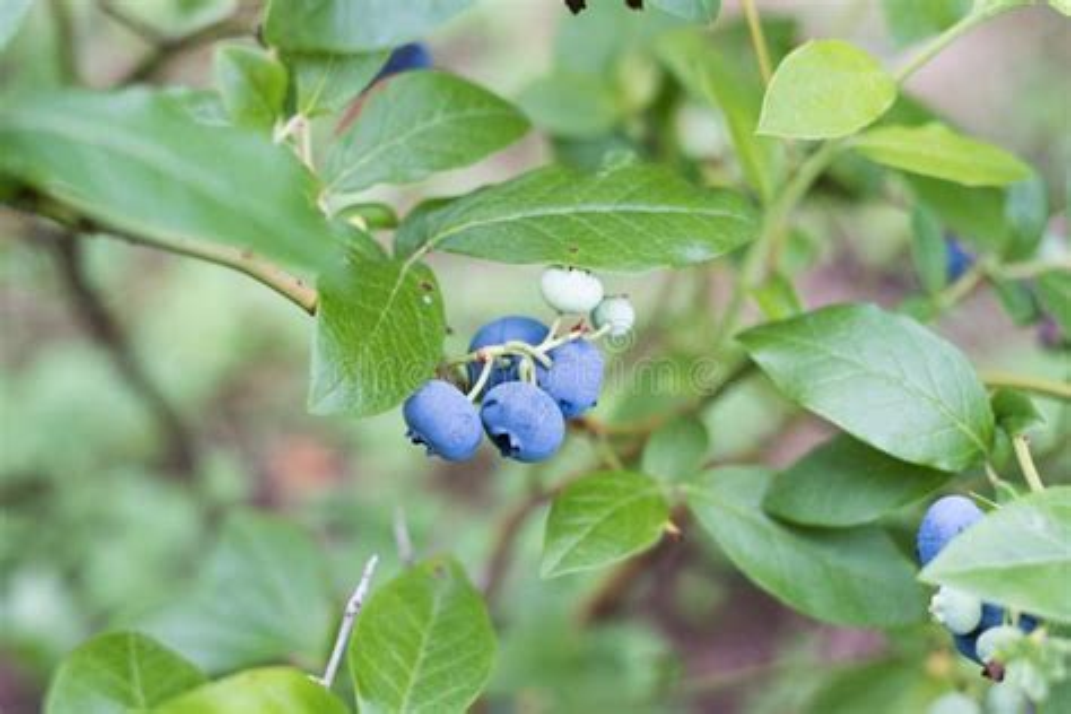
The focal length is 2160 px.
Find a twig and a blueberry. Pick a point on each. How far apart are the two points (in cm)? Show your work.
Twig: pixel (349, 622), depth ≈ 33.4 cm
Blueberry: pixel (523, 421), depth ≈ 32.3 cm
Offset across the image ≈ 4.1 cm
Depth offset = 33.4 - 32.3 = 1.1 cm
Total distance = sqrt(offset across the image^2 + depth offset^2) = sqrt(4.1^2 + 1.1^2) = 4.2 cm
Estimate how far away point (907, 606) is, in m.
0.361
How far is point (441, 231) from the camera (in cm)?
34.4
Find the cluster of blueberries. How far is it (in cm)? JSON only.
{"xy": [523, 376], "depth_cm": 33.3}
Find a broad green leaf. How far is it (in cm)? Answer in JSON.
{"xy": [588, 220], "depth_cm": 33.6}
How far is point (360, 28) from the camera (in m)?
0.342
